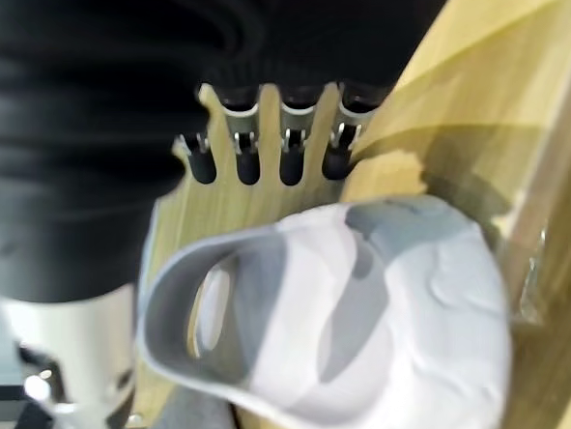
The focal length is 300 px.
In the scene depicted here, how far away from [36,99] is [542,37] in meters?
0.148

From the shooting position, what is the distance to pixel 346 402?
12.6 cm

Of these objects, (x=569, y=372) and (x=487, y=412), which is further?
(x=569, y=372)

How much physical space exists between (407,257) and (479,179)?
55 millimetres

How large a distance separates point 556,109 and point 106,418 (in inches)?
6.50

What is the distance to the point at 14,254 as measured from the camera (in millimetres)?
52

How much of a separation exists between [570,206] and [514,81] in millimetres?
49

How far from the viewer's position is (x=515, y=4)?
0.392ft

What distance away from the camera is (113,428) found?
0.263 ft

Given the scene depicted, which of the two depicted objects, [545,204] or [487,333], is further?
[545,204]

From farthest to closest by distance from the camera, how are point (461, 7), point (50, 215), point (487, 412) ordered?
point (461, 7), point (487, 412), point (50, 215)

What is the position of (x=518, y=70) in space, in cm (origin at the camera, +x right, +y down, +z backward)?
(8.4, -5.2, -11.6)

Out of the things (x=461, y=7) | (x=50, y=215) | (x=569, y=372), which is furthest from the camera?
(x=461, y=7)

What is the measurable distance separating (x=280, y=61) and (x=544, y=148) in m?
0.098

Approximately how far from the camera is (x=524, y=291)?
116mm

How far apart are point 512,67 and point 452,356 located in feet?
0.348

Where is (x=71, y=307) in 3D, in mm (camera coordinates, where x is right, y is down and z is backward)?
(-43, 19, -59)

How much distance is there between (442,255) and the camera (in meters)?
0.094

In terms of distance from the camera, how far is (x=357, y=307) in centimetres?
13.5

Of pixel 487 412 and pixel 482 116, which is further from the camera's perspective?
pixel 482 116

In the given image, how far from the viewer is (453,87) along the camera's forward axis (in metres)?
0.138

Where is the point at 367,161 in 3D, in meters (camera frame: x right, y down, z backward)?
(0.047, -0.030, -0.179)

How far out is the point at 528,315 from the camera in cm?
11.6
